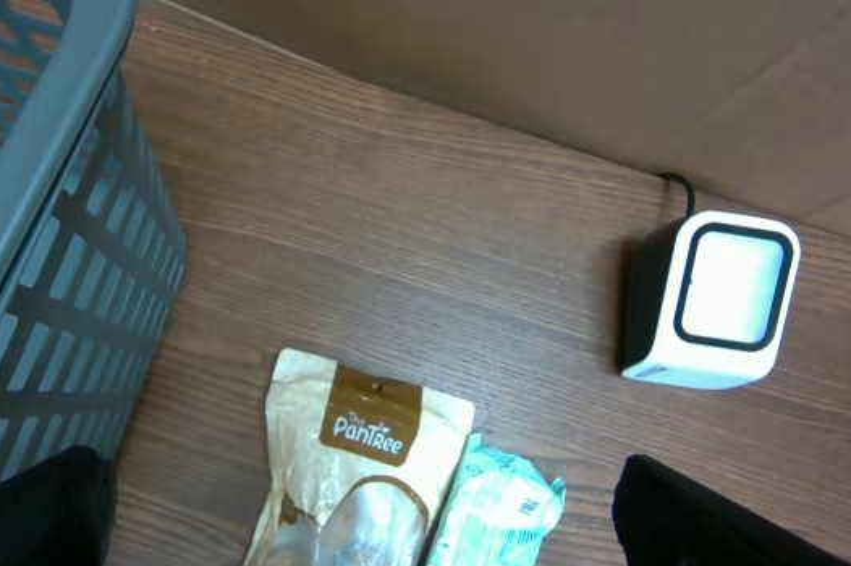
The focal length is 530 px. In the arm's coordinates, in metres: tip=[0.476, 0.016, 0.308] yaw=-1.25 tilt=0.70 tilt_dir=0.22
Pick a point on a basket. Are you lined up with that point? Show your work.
Basket: at (12, 235)
Going straight down, the gripper lands at: (323, 437)
Gap right in the picture ≈ -0.086 m
Gap up in the picture ≈ 0.055 m
Picture right, in the arm's axes = (cos(yaw), sin(yaw)) = (cos(-1.25), sin(-1.25)) = (0.315, -0.949)
Picture up, in the arm's axes = (-sin(yaw), cos(yaw)) = (0.949, 0.315)
Move = gap right × picture right + gap up × picture up = -0.086 × (0.315, -0.949) + 0.055 × (0.949, 0.315) = (0.025, 0.099) m
Target = tip + move = (0.476, 0.016) + (0.025, 0.099) = (0.501, 0.115) m
Distance to move = √(0.025² + 0.099²) = 0.102 m
Lined up (within 0.02 m)? 0.102 ≥ 0.02, so no
